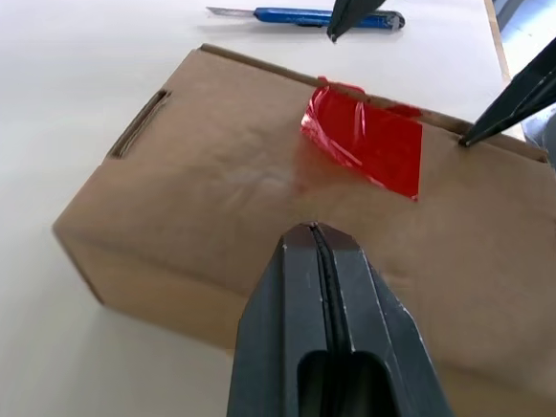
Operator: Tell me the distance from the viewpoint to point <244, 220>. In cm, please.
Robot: 11cm.
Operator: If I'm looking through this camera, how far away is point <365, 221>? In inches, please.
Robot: 4in.
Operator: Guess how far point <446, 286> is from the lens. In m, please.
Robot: Approximately 0.10m.
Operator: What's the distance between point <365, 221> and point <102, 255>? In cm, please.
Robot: About 8cm.
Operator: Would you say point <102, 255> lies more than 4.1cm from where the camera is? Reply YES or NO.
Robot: YES.
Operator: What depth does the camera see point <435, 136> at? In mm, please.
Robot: Close to 139mm.
